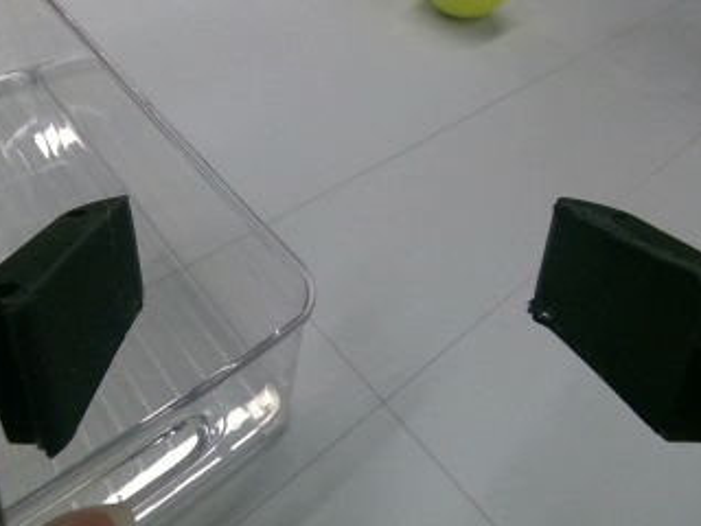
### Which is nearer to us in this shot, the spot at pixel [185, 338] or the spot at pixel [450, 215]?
the spot at pixel [185, 338]

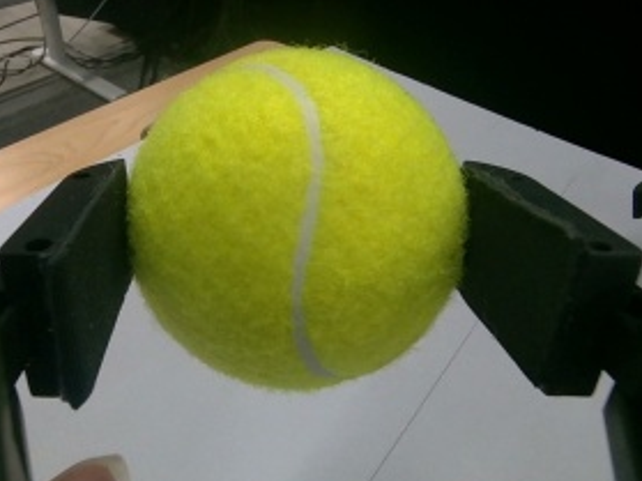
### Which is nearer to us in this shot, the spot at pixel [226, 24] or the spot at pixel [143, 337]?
the spot at pixel [143, 337]

